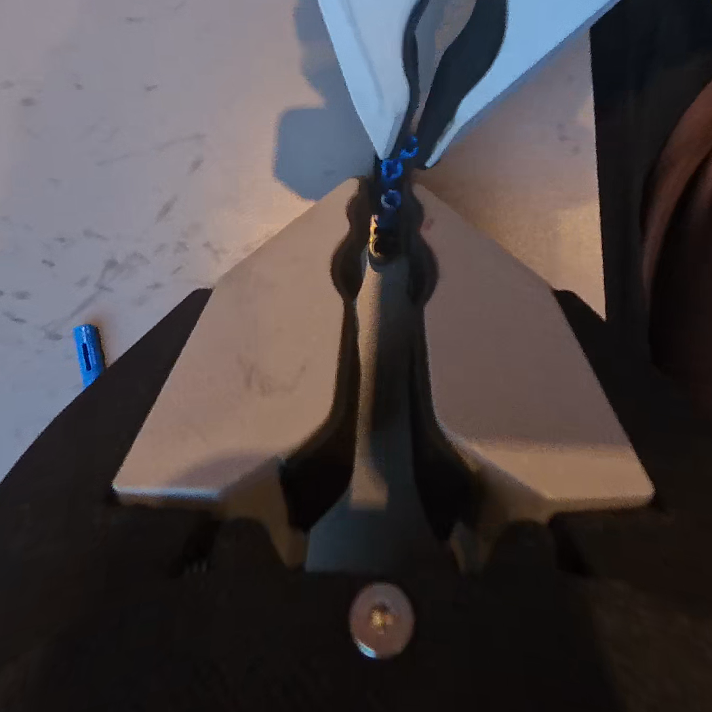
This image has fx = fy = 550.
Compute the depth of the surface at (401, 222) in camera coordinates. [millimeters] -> 137 mm
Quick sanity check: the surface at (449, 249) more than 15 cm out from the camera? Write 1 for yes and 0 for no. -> 0
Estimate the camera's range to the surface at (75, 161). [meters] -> 0.145 m
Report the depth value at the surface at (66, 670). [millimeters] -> 55 mm
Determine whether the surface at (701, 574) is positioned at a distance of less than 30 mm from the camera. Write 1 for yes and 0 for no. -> 0
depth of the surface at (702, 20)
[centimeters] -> 24.7 cm
